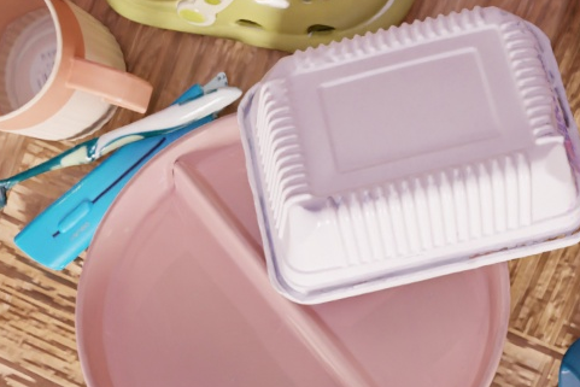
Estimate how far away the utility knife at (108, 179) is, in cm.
64.5
